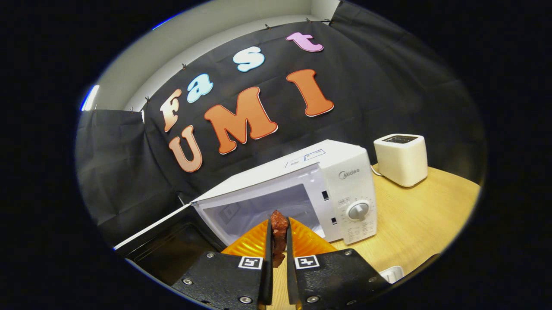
what depth is the microwave oven at <341, 181> at
(in inches) Answer in JSON.
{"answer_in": 7.8}

I'd like the distance from the camera to the surface at <211, 170>. (in inches) Answer in JSON.
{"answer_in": 29.0}

What's the depth of the surface at <328, 209> in this frame in inches? Answer in JSON.
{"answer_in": 9.5}

How much distance lies between the microwave oven at <341, 181> and the surface at <211, 170>, point to point in inches? Answer in JSON.
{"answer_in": 28.7}

Is the surface at <249, 224> at a shallower depth than the surface at <251, 257>? Answer in JSON.
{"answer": false}

distance camera the surface at <256, 158>
(in inches) Answer in JSON.
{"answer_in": 27.0}

the depth at the surface at <325, 113> in inches? Answer in JSON.
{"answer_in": 23.6}

